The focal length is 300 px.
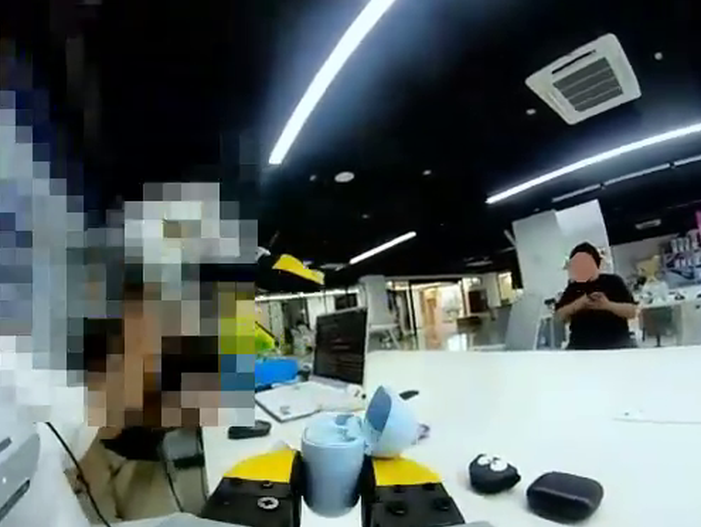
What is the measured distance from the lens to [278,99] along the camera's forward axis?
7.076ft

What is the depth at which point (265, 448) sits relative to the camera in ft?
1.55

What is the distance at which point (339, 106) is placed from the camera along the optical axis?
234.9 centimetres

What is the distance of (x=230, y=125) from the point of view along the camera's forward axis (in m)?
2.33

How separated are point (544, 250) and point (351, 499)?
227.77 inches

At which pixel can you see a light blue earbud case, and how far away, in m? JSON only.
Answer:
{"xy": [333, 465], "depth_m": 0.084}

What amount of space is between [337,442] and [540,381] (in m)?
0.77

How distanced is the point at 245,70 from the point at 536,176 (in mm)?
3621

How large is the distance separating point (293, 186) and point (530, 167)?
303.1 cm

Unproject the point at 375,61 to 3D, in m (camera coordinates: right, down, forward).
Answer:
(0.203, -1.513, 1.847)

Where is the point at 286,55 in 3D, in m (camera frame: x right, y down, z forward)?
(-0.417, -1.503, 1.723)

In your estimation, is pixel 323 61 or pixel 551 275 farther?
pixel 551 275

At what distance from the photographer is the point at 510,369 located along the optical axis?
32.56 inches

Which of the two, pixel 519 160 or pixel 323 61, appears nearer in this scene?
pixel 323 61

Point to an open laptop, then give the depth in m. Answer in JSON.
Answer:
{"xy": [339, 346], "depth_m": 0.911}

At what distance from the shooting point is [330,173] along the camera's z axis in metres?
3.40

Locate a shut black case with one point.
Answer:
(564,496)

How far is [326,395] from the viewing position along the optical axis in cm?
78.7

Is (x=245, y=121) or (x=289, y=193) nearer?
(x=245, y=121)

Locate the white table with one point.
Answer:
(660, 463)

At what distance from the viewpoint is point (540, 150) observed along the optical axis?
2.82 metres
